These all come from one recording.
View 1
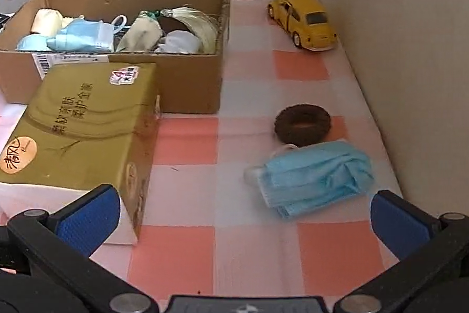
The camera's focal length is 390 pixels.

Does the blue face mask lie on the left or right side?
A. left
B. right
B
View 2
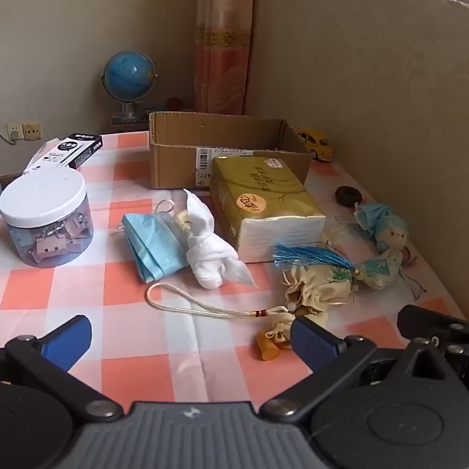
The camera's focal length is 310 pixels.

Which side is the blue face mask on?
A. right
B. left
B
